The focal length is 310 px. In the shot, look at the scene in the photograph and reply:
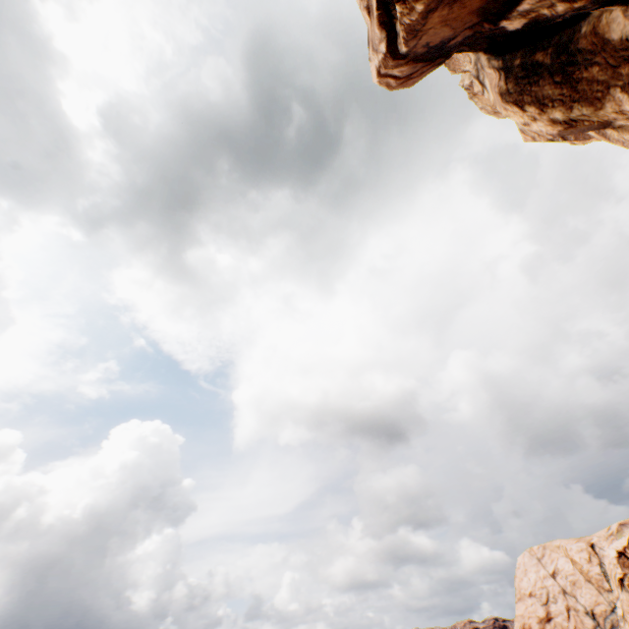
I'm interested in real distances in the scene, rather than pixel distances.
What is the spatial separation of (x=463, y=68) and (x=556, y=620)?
105 m

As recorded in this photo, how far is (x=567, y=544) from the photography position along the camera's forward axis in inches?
2837

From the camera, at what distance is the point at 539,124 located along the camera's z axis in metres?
6.37

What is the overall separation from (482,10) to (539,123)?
2.37 metres

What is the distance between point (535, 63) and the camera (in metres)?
6.02

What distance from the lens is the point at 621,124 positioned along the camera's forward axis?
5348 mm

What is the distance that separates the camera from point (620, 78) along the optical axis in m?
4.98

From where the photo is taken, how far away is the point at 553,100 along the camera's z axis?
5.88 meters

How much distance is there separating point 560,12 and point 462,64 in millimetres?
11649

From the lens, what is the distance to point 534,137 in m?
8.02

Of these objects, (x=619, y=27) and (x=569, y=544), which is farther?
(x=569, y=544)

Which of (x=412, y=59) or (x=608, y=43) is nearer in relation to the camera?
(x=608, y=43)

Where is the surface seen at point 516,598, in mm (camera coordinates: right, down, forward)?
(49649, 69702, 77312)

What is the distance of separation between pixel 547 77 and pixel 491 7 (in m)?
1.71

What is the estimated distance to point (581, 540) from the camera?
71.9 metres

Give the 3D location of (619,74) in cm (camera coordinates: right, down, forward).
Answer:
(483, -380, 498)

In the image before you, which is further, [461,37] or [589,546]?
[589,546]

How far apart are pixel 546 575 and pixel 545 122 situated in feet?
352

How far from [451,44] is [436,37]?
65cm

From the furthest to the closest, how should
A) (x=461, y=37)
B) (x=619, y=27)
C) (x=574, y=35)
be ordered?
(x=461, y=37), (x=574, y=35), (x=619, y=27)

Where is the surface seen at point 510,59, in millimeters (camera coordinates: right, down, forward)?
(4011, -5217, 6434)

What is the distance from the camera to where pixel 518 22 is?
16.9 feet

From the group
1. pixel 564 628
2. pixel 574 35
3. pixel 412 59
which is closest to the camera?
pixel 574 35
